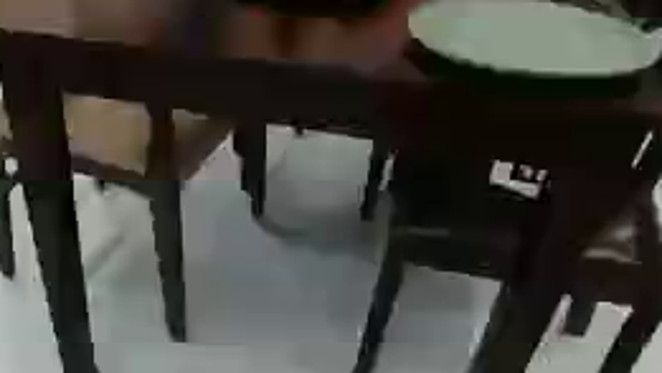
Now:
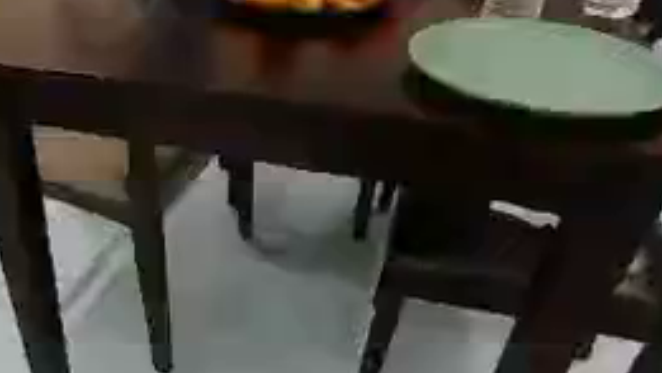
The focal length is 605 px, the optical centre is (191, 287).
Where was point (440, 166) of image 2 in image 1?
[433, 126]
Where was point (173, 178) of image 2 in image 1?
[190, 151]
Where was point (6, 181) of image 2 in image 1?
[37, 146]
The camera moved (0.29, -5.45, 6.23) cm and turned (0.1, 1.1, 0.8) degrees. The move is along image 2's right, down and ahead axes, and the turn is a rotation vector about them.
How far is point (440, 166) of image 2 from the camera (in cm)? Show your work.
Match in image 1: (433, 126)
Lens distortion: small
Without the rotation = (433, 126) rotated by (-0.1, -1.1, -0.8) degrees = (417, 125)
Shift in y = 125 - 166 = -41 px
Pixels from centre = 125 - 287 = -162 px
Depth = (focal length * move down - pixels from centre * move ahead) / shift = (605 * (-5.45) - (-162) * 6.23) / (-41) = (-3297.25 - (-1009.26)) / (-41) = -2287.99 / (-41) = 55.8 cm
